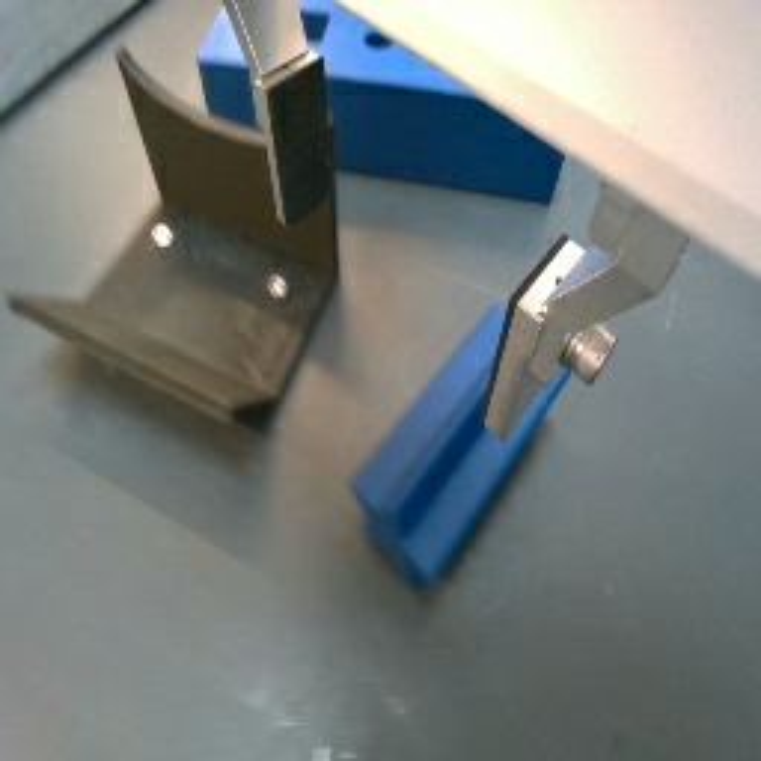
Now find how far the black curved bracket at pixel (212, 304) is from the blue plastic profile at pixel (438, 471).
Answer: Roughly 5.7 inches
